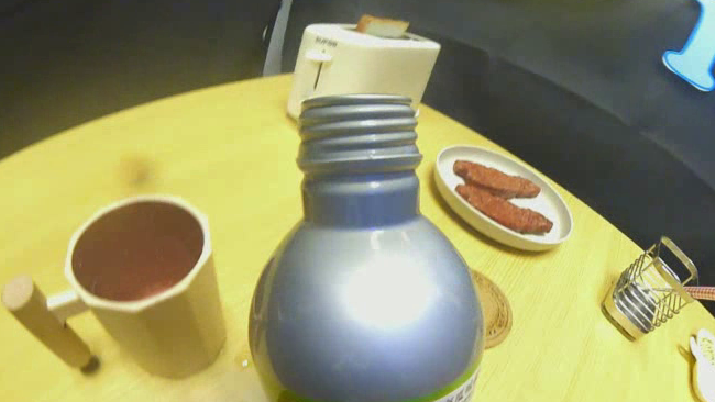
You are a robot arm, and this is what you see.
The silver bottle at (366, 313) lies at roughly 70 mm from the camera.
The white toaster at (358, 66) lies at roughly 468 mm from the camera.
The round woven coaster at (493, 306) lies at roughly 304 mm from the camera.
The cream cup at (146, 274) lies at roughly 233 mm from the camera.
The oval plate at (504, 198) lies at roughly 452 mm from the camera.
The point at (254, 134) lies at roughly 513 mm from the camera.
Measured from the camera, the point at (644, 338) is 290 mm away.
